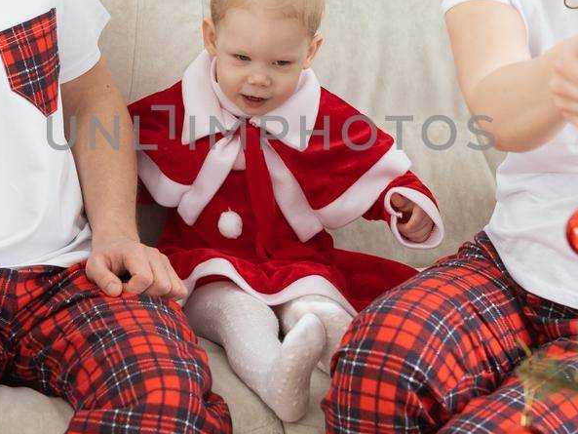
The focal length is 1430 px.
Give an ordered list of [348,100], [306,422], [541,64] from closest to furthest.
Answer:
[541,64] → [306,422] → [348,100]

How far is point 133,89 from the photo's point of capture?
7.08ft

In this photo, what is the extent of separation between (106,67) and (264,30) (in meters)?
0.29

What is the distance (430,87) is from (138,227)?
50 centimetres

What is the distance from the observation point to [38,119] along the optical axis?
188 cm

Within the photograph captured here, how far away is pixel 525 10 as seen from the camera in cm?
175

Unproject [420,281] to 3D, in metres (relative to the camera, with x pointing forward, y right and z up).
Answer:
(1.74, 0.16, -0.08)

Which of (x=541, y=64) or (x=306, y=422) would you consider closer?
(x=541, y=64)

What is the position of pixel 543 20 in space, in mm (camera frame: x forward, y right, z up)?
(1747, 313, 241)

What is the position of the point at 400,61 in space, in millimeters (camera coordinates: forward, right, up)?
(2195, 172, 239)

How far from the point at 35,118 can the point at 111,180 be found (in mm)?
146

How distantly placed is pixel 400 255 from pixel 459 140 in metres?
0.21

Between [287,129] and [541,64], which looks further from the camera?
[287,129]

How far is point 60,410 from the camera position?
1714mm

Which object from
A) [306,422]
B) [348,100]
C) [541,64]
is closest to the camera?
[541,64]

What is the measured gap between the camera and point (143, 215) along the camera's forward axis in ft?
7.03

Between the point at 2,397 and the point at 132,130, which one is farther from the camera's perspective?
the point at 132,130

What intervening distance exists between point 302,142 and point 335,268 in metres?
0.19

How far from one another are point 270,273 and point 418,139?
39 centimetres

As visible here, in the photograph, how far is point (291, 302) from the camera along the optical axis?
190cm

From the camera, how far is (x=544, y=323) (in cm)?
173

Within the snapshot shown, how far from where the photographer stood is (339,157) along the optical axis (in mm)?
2033

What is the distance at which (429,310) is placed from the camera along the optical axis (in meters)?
1.67
